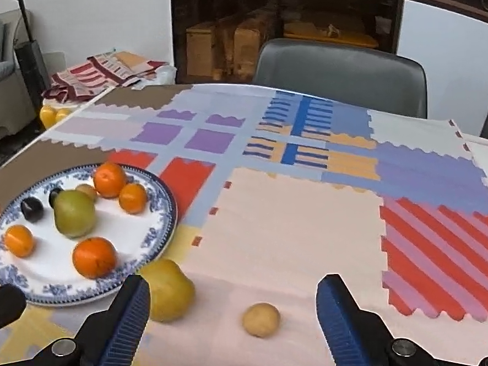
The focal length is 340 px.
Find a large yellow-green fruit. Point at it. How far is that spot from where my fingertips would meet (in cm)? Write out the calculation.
Where the fingertips would meet: pixel (236, 283), depth ≈ 12.9 cm
Large yellow-green fruit: pixel (171, 291), depth ≈ 24.0 cm
Ahead = object depth − fingertip depth = 24.0 − 12.9 = 11.1 cm
Right of the fingertips ≈ -4.7 cm
Down from the fingertips ≈ 3.8 cm
Total distance = √(ahead² + right² + down²) = √(11.1² + (-4.7)² + 3.8²) = 12.6 cm
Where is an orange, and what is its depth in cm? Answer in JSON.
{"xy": [95, 258], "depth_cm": 27.1}
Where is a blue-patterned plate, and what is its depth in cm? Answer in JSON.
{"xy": [49, 278], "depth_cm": 28.1}
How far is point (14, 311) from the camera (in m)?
0.11
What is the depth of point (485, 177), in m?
0.43
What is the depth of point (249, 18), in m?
1.24
